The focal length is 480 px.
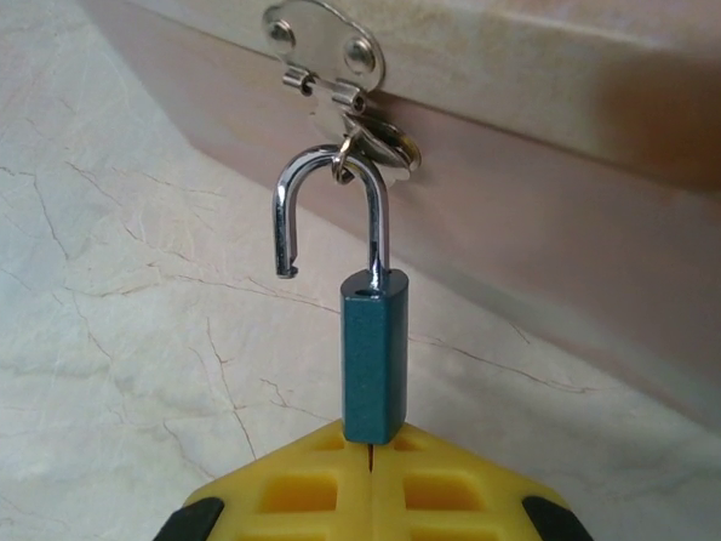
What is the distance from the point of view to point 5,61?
269 mm

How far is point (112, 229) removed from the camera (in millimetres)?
175

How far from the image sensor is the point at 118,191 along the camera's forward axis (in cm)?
18.6

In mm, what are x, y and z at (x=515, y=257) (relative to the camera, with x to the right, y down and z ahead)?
(30, -2, 91)

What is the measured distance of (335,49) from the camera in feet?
0.22

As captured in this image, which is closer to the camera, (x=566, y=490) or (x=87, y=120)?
(x=566, y=490)

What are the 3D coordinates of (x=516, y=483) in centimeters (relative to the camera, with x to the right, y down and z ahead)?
(2.2, 3.0, 6.7)

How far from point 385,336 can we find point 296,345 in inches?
2.44

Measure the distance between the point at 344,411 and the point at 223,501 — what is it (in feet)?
0.08

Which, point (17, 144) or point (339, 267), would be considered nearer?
point (339, 267)

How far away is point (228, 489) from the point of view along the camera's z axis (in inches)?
2.63

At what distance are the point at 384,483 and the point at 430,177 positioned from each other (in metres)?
0.05

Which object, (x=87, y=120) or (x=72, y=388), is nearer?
(x=72, y=388)

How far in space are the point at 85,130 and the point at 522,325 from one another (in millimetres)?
205

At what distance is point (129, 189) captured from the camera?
18.4 centimetres

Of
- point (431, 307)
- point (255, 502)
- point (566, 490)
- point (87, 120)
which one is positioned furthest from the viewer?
point (87, 120)

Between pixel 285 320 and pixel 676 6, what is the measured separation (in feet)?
0.37

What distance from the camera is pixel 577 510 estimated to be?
97 millimetres

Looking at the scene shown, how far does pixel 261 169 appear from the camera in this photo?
15.0 cm

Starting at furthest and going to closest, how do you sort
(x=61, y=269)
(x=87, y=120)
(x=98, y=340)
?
(x=87, y=120) → (x=61, y=269) → (x=98, y=340)

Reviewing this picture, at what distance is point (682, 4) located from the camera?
4.2 centimetres

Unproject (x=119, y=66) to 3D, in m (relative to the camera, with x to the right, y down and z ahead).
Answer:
(-0.119, -0.101, 0.234)

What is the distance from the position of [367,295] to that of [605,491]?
68 mm
